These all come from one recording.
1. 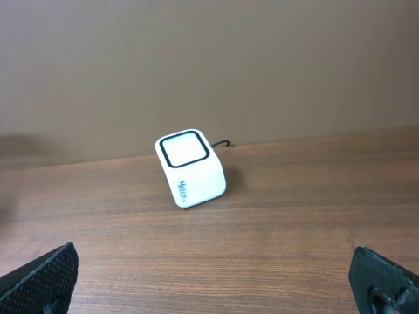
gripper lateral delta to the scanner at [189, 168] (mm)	left 41
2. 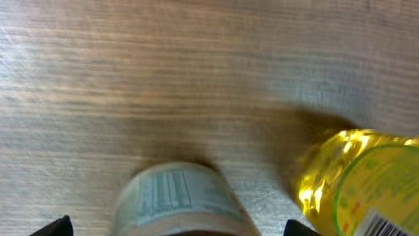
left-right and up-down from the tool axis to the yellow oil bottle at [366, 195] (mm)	right 78 / up 8
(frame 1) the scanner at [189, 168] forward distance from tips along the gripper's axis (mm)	326
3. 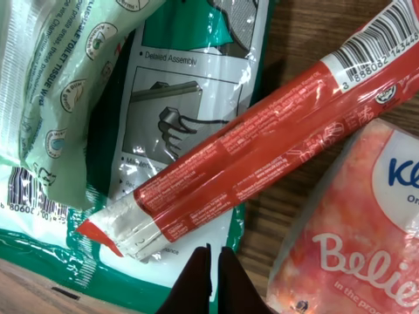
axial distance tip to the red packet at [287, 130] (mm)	21
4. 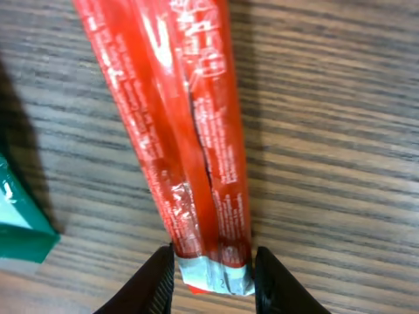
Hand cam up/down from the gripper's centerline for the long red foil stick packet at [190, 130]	up
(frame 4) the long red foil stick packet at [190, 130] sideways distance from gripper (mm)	left 5
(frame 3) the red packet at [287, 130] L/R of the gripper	right
